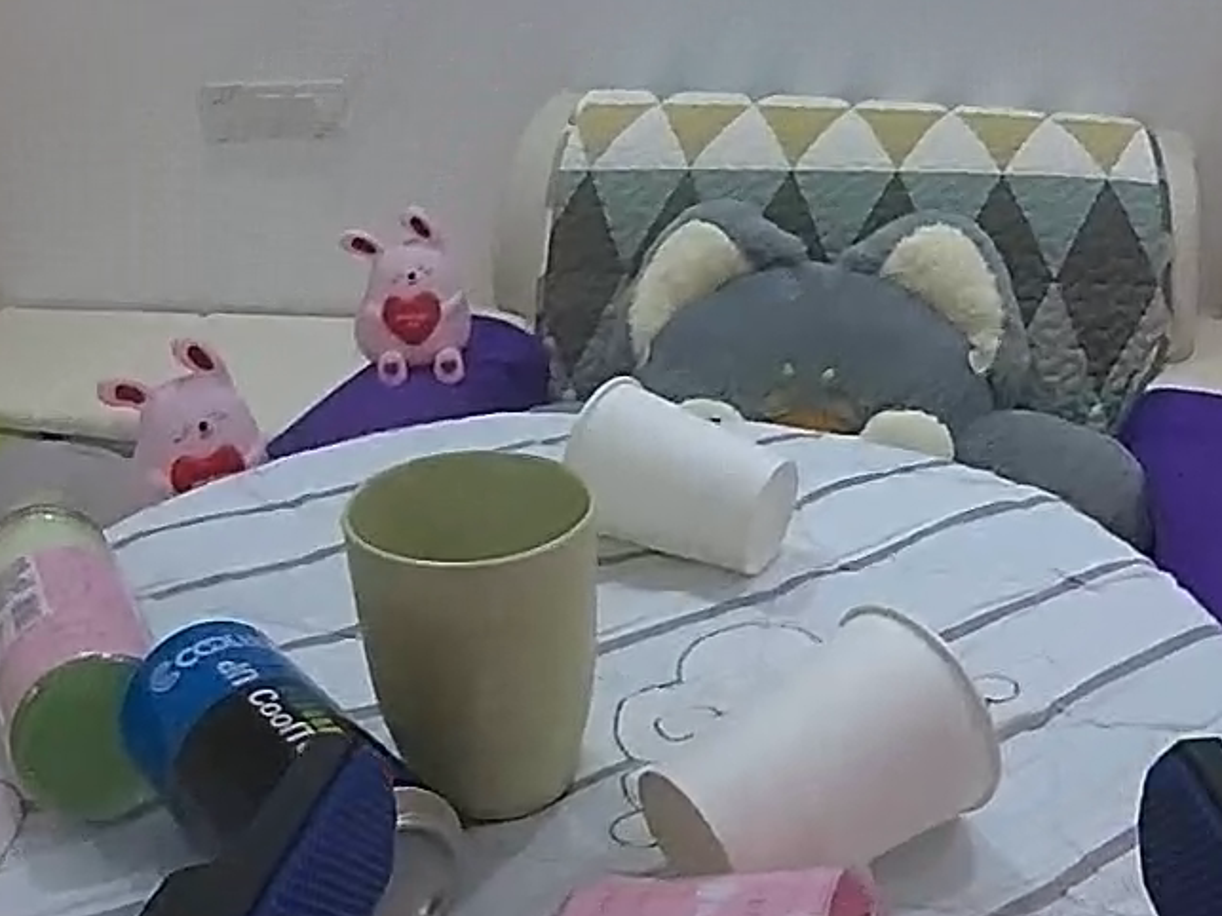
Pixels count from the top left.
1. To grab the white paper cup seen at x=871, y=745 from the side while staying clear of the green cup seen at x=479, y=609, approach from its right or left side, camera's view?
(A) right
(B) left
(A)
2. In a pixel editor, which arrow, left or right, would you hold to drag a marker placed on the white paper cup seen at x=871, y=745 over to the green cup seen at x=479, y=609?
(A) left
(B) right
(A)
